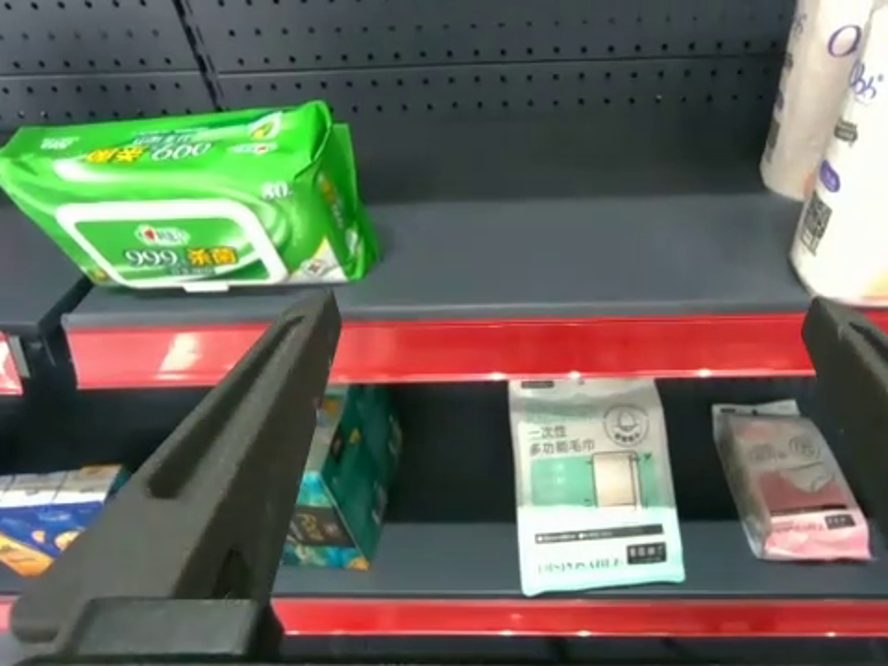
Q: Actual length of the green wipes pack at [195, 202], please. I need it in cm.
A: It comes to about 18.2 cm.
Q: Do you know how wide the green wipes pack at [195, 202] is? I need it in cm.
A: I'd say 10.4 cm.
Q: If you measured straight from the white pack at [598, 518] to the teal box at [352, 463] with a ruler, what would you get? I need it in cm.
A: That's roughly 26.2 cm.
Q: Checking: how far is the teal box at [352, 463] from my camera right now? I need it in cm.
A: Depth: 61.2 cm.
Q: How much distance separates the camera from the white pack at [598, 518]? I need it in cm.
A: 64.2 cm, roughly.
